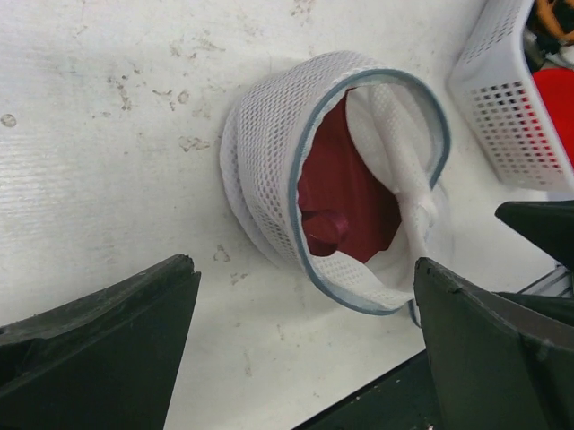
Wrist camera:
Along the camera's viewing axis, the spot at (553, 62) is 49.4 cm out.
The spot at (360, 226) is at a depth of 30.6 cm.
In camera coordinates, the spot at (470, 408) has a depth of 8.9 cm.
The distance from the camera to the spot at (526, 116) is 41.4 cm.
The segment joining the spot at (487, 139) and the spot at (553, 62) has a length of 14.3 cm.
